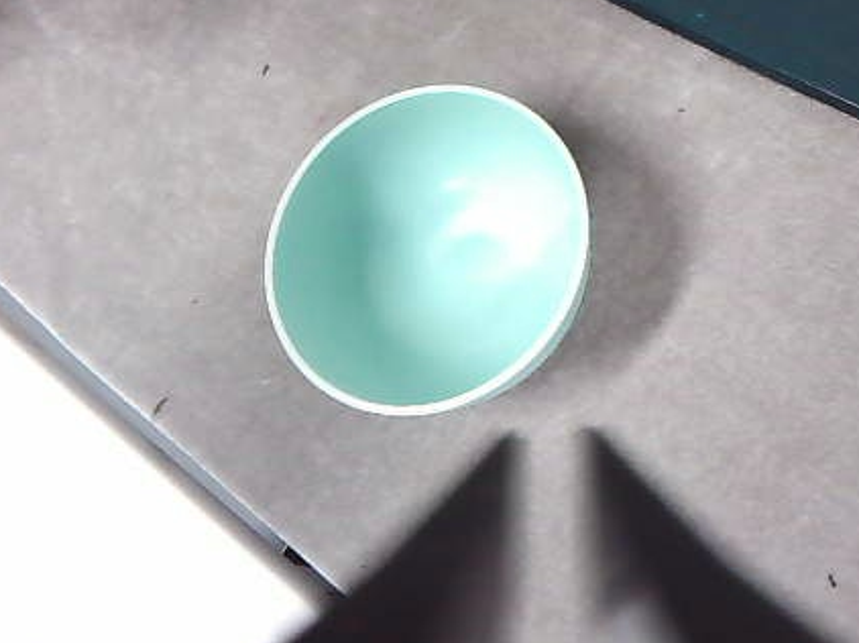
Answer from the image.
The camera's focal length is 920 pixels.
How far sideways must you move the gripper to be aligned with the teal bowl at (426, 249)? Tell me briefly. About 5.0cm to the left.
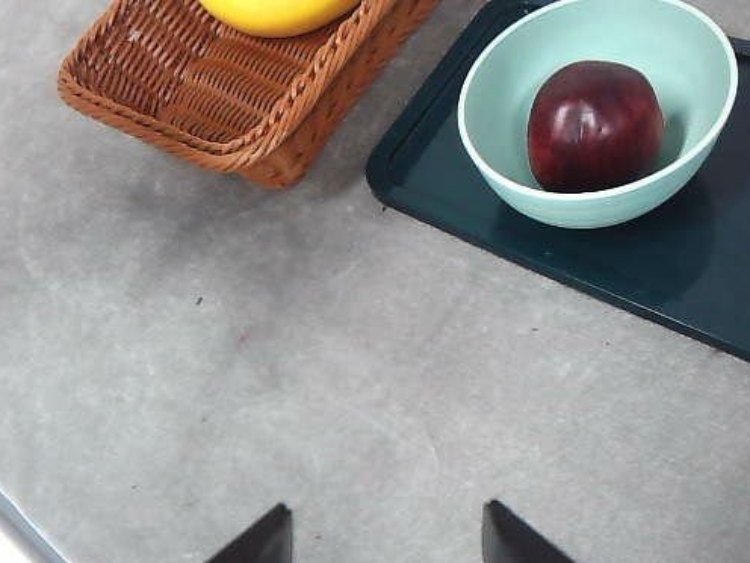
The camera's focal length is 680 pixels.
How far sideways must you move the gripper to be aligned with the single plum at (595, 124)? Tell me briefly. About 9.3cm to the right.
